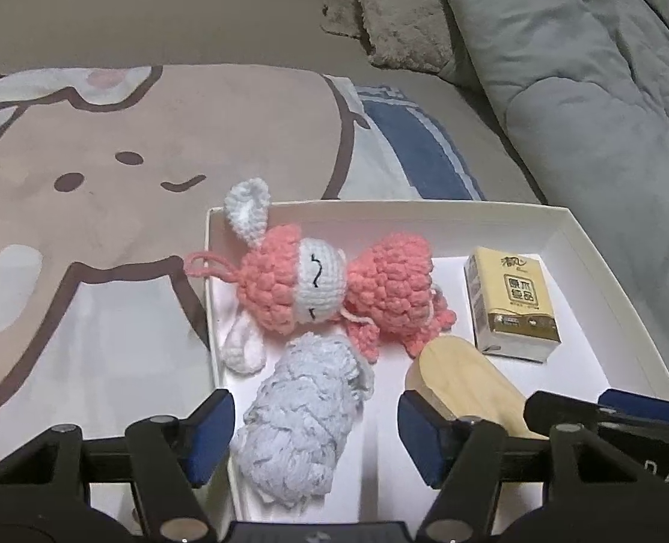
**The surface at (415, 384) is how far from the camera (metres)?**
Around 0.224 m

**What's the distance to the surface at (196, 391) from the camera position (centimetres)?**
Around 20.9 cm

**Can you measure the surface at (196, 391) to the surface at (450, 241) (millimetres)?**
Around 189 mm

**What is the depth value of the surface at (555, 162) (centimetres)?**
Around 40.4 cm

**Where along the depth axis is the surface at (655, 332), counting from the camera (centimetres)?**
Around 31.4 cm

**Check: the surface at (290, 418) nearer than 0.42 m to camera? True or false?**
True

